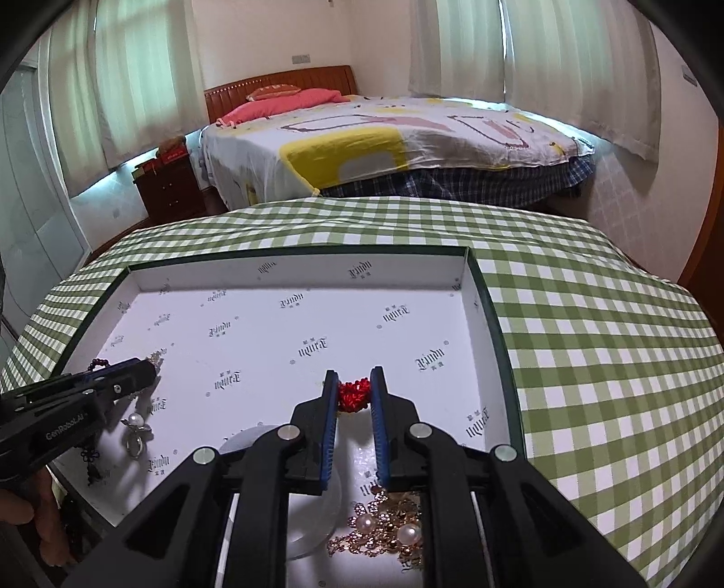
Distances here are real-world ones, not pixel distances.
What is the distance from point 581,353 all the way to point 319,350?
0.600 feet

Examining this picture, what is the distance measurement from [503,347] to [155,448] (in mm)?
206

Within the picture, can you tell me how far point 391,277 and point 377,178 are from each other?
30.8cm

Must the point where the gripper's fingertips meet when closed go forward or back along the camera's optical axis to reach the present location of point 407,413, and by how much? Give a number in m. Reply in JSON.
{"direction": "back", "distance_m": 0.044}

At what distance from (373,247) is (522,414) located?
0.144 metres

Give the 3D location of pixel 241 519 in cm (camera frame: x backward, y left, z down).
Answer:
(-4.2, 2.3, 4.3)

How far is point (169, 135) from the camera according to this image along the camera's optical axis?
58.35 inches

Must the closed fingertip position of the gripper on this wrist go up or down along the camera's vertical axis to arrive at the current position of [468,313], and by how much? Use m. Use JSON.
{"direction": "up", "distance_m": 0.035}

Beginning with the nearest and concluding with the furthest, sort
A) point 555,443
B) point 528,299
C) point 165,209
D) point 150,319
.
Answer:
point 555,443 → point 528,299 → point 150,319 → point 165,209

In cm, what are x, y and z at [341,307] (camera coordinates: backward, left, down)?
(-19.3, 0.8, -0.2)

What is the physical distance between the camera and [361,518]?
0.095 meters

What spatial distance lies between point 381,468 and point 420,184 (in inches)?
19.59

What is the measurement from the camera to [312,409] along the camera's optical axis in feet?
0.289

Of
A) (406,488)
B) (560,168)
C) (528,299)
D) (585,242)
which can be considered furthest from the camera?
(560,168)

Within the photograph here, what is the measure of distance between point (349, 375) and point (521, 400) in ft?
0.335

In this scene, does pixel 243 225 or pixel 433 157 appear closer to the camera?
pixel 243 225

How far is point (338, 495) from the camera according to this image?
0.105 m

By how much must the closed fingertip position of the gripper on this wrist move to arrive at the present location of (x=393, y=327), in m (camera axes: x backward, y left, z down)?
(-0.047, -0.025, -0.026)

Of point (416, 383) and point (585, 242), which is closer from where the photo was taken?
point (416, 383)

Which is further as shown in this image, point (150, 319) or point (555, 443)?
point (150, 319)

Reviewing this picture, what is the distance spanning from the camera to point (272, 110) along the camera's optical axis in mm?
1453

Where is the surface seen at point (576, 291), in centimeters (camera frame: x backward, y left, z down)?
(-18.3, -19.6, -1.8)

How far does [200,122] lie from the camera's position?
154.1 centimetres

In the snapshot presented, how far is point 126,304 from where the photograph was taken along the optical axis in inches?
8.83

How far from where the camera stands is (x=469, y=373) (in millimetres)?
146

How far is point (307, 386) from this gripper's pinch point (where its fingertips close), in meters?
0.036

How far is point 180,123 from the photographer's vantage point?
1.477 m
